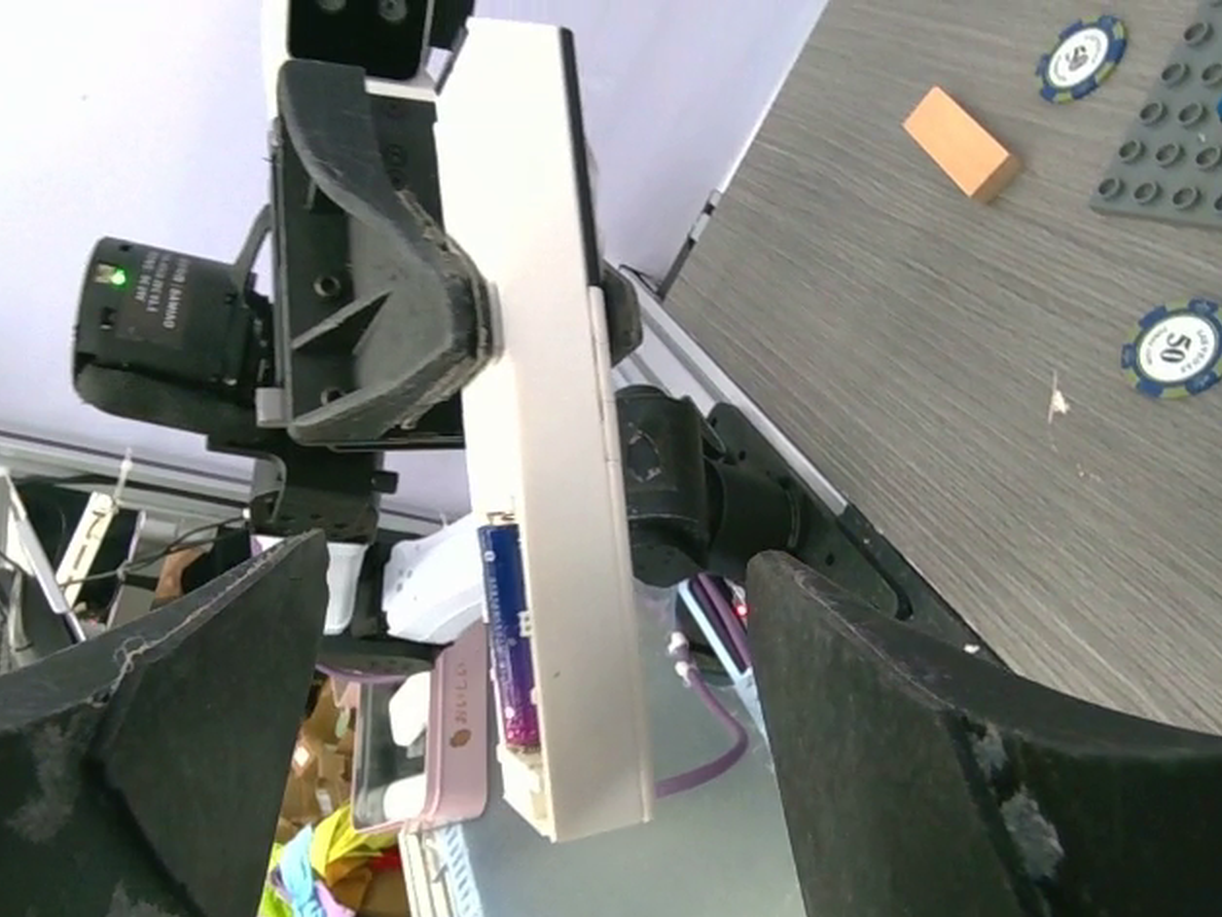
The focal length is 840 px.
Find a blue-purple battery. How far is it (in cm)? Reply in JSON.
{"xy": [501, 536], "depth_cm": 15.9}
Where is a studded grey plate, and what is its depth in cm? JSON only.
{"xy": [1195, 176], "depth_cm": 32.9}
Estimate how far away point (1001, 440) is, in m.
0.386
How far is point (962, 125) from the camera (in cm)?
42.5
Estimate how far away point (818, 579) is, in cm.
12.6
